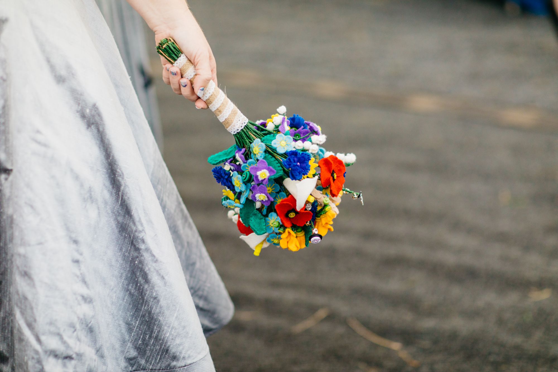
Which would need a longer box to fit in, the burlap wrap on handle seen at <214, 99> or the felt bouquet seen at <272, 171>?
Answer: the felt bouquet
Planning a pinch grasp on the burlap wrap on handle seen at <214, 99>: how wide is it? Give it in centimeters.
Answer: 2.6 centimeters
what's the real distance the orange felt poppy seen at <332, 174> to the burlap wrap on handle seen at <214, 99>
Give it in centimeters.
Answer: 17.5 centimeters
